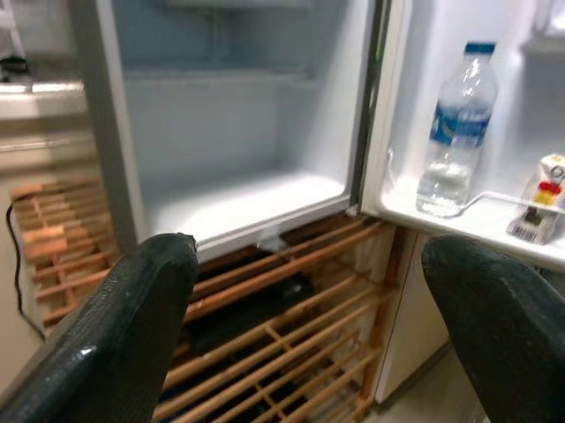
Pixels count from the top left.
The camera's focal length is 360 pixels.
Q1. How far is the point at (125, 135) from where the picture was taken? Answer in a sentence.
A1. The depth of the point at (125, 135) is 36.1 centimetres.

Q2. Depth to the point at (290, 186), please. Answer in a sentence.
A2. The point at (290, 186) is at a depth of 64.3 centimetres.

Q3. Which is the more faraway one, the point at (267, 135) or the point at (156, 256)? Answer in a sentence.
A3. Of the point at (267, 135) and the point at (156, 256), the more distant from the viewpoint is the point at (267, 135).

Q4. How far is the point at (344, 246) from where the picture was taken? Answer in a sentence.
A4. Measured from the camera, the point at (344, 246) is 55.8 centimetres away.

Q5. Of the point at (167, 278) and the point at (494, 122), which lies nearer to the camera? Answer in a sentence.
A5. In this photo, of the point at (167, 278) and the point at (494, 122), the one closer to the camera is the point at (167, 278).

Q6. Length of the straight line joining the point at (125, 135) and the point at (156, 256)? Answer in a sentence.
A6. Between the point at (125, 135) and the point at (156, 256), the distance is 32.7 centimetres.

